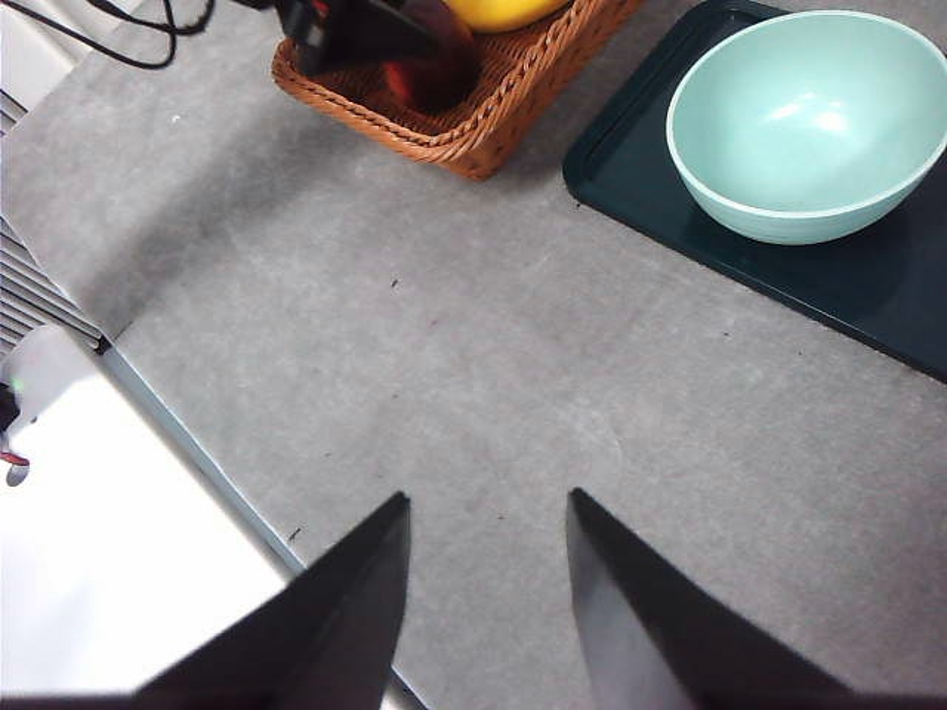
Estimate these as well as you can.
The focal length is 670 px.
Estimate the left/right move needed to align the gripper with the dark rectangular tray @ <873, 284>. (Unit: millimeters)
right 182 mm
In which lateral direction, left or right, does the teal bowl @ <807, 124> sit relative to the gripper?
right
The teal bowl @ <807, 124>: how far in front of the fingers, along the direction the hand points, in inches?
about 10.6 in
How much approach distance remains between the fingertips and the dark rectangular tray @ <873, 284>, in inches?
about 7.9 in
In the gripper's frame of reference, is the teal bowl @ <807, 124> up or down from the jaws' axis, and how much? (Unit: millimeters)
up 56 mm
